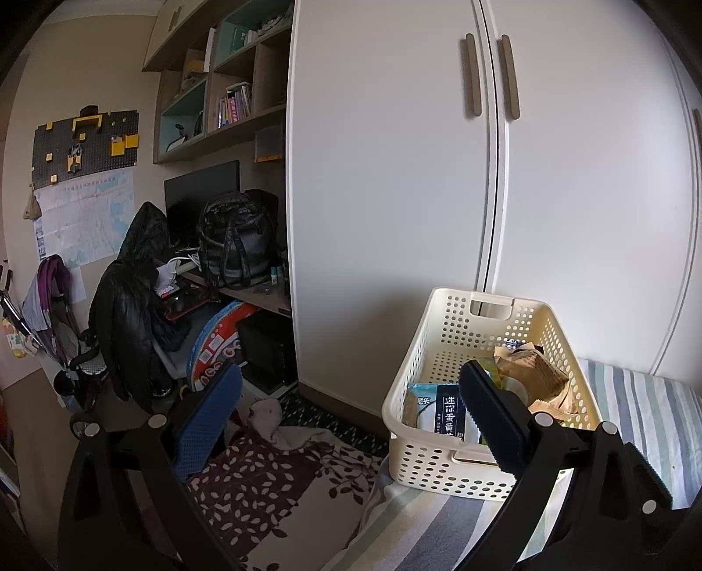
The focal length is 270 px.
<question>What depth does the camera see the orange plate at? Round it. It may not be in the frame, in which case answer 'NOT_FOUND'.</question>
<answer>NOT_FOUND</answer>
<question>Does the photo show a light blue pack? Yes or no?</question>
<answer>Yes</answer>
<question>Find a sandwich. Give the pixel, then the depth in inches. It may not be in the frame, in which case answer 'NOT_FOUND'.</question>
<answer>NOT_FOUND</answer>
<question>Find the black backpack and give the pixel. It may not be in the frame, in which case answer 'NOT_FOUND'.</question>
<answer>(233,241)</answer>
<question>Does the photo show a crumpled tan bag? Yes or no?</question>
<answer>Yes</answer>
